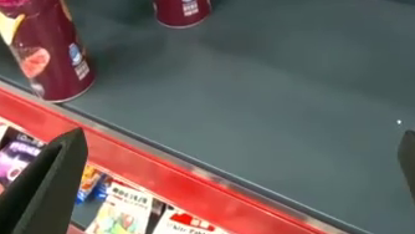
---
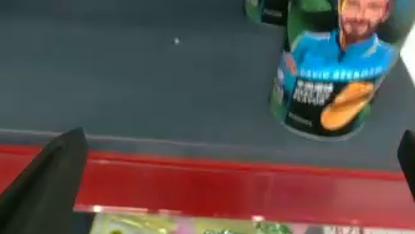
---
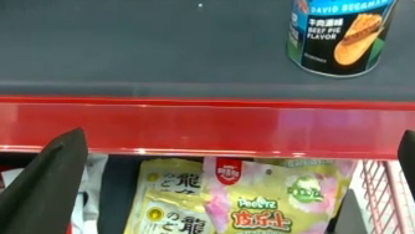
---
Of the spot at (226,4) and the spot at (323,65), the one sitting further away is the spot at (226,4).
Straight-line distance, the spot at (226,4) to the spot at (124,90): 5.4 inches.
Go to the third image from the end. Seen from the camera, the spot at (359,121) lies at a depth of 13.6 inches.
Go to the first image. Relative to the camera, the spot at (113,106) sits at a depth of 15.3 inches.
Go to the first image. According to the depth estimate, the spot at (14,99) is 16.6 inches from the camera.
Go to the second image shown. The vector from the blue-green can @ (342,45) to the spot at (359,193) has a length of 3.8 inches.
